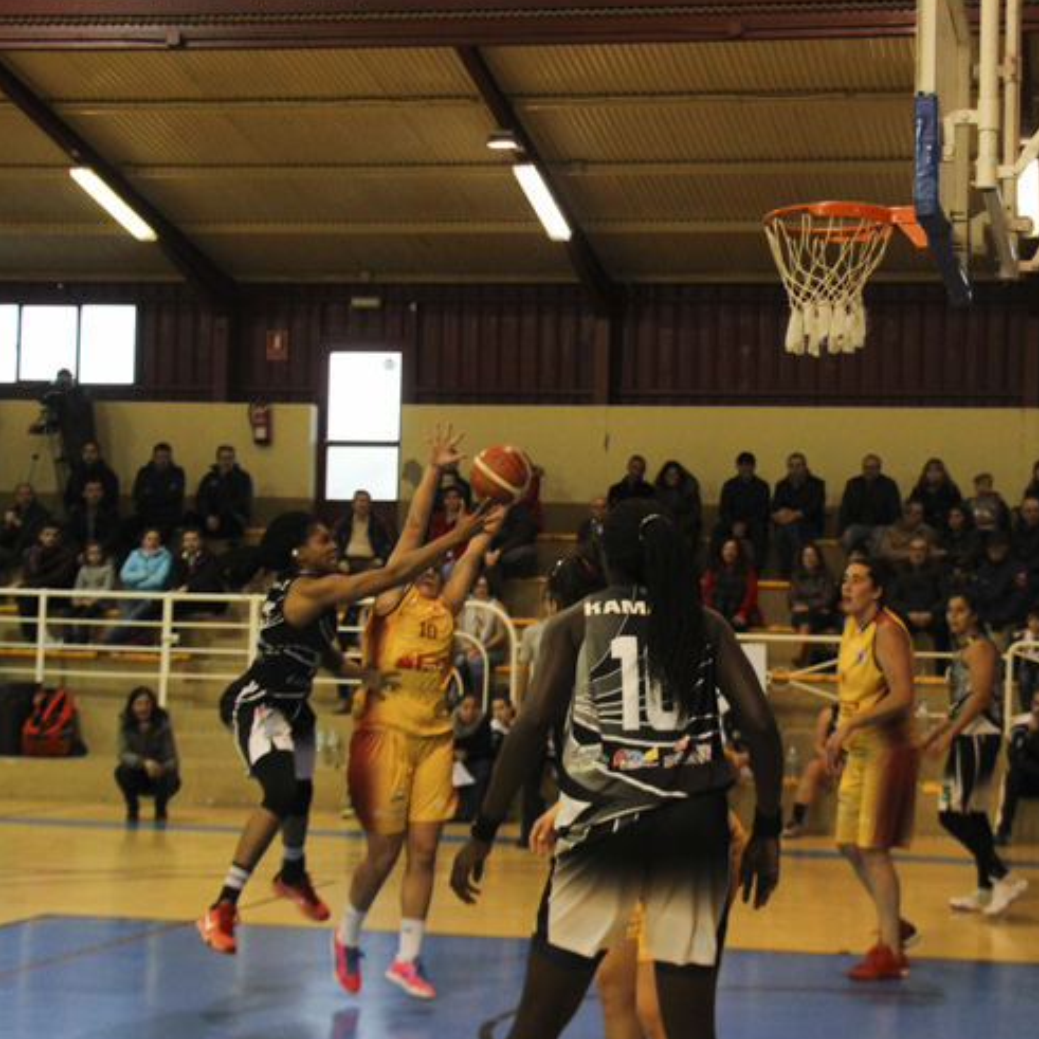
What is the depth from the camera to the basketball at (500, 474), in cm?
704.7
